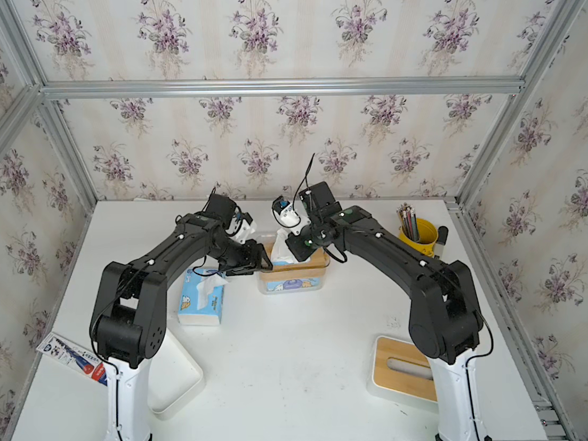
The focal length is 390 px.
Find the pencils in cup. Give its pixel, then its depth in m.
(407, 215), 0.970 m
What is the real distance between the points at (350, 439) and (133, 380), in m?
0.473
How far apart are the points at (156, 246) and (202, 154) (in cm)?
57.5
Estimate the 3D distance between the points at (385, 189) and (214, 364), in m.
0.765
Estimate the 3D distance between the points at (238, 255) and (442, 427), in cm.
50.0
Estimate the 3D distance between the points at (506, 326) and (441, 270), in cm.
56.3
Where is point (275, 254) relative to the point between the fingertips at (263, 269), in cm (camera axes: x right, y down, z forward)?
3.0, -3.5, 2.9
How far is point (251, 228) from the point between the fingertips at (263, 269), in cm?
10.7
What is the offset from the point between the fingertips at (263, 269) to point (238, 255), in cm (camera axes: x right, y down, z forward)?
-5.5, -4.0, -9.6
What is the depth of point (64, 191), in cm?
111.5
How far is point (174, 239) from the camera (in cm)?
66.6
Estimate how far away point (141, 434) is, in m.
0.647
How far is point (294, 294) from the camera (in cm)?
100.4
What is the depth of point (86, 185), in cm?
118.0
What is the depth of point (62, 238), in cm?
110.1
